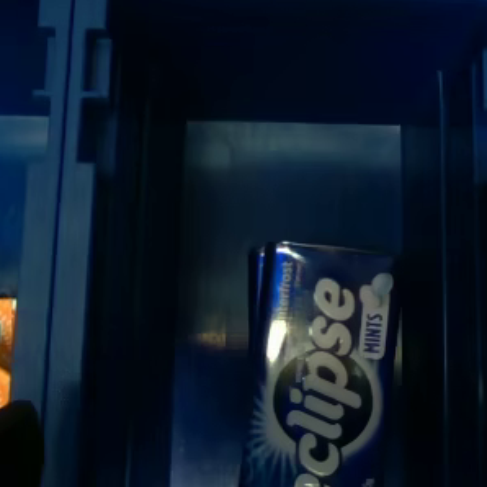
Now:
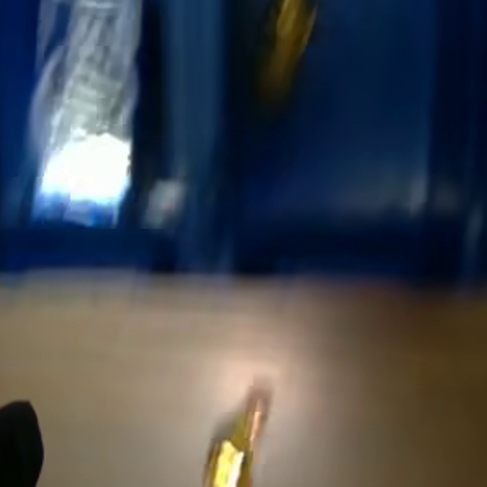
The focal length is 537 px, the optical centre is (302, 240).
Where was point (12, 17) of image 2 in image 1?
[198, 276]
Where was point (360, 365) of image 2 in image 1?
out of view
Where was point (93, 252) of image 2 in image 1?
out of view
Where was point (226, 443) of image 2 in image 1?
out of view
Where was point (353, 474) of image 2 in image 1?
out of view
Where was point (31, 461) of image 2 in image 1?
on the gripper
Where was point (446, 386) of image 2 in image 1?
out of view
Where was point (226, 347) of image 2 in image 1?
out of view
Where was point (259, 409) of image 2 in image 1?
out of view
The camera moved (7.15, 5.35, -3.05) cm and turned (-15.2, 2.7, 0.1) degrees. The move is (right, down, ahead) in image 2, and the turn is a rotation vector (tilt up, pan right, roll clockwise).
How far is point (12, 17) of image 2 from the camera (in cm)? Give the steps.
In image 1: (198, 276)
Lens distortion: small
Corrected for the turn = (198, 276) rotated by (15.2, -2.7, -0.1) degrees = (169, 132)
Disparity in x = 169 − 12 = 157 px
Pixels from centre = 169 − 302 = -133 px
Depth = (focal length × move right − pixels from centre × move ahead) ÷ disparity = (537 × 7.15 − (-133) × (-3.05)) ÷ 157 = (3839.55 − 405.65) ÷ 157 = 3433.9 ÷ 157 = 21.9 cm
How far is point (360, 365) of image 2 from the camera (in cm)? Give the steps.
In image 1: out of view, so can't triangulate
Estimated depth ≈ 25.2 cm
